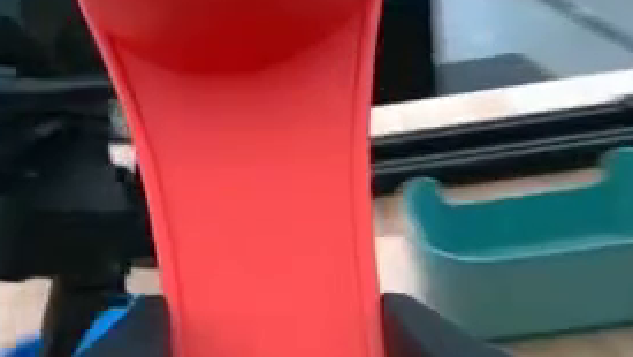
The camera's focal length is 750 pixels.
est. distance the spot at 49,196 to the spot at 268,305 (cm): 18.4
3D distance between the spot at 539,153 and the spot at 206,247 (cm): 51.1
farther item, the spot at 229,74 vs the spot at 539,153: spot at 539,153
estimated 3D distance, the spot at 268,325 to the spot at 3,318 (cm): 44.1
